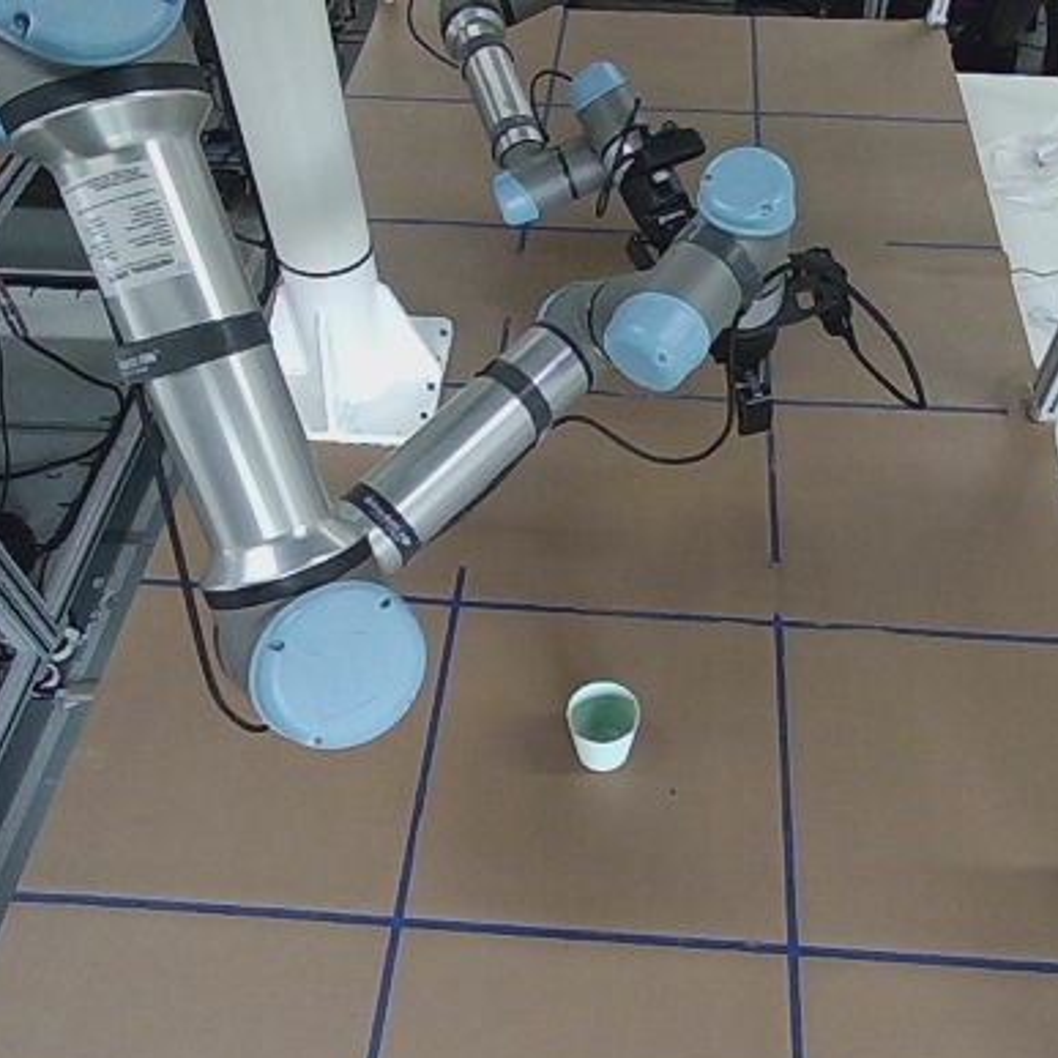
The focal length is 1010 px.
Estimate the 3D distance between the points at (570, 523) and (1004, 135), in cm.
146.3
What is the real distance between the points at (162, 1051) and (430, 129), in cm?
164.5
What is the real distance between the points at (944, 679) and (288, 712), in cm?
82.5
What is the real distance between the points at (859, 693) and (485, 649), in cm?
44.7
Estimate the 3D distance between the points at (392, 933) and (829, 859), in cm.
45.9
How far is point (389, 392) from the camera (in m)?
1.452
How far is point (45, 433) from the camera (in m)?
2.454
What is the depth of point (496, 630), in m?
1.232
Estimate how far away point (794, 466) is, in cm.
139.0
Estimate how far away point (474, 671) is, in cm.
119.8
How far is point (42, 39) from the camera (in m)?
0.511
